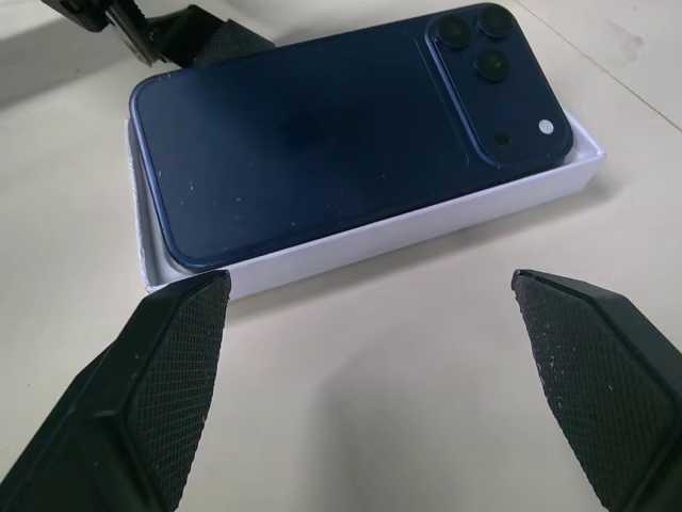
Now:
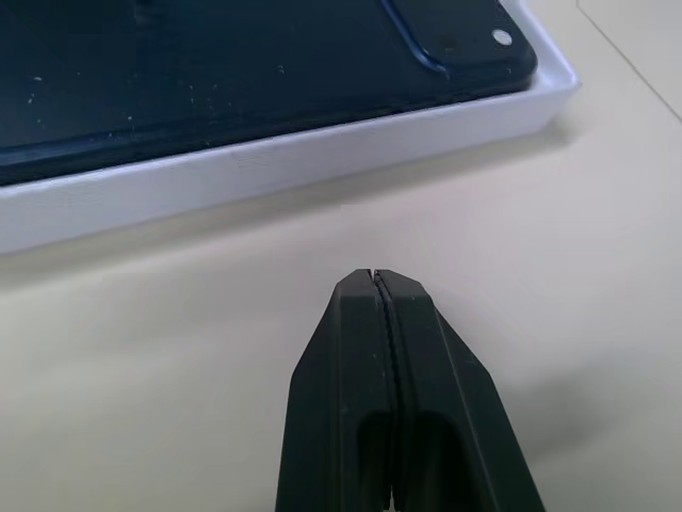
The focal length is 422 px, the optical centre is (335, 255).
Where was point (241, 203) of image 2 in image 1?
[369, 266]
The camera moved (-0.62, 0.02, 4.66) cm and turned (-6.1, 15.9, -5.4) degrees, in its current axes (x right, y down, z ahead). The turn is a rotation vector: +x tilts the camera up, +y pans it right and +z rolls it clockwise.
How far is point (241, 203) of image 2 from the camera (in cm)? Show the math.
In image 1: (369, 266)
Lens distortion: small
Corrected for the turn = (369, 266) rotated by (6.1, -15.9, 5.4) degrees = (252, 218)
Disparity in y = 218 − 203 = 15 px
Pixels from centre = 218 − 255 = -37 px
Depth = (focal length × move down − pixels from centre × move ahead) ÷ disparity = (422 × 0.02 − (-37) × 4.66) ÷ 15 = (8.44 − (-172.42)) ÷ 15 = 180.86 ÷ 15 = 12.1 cm
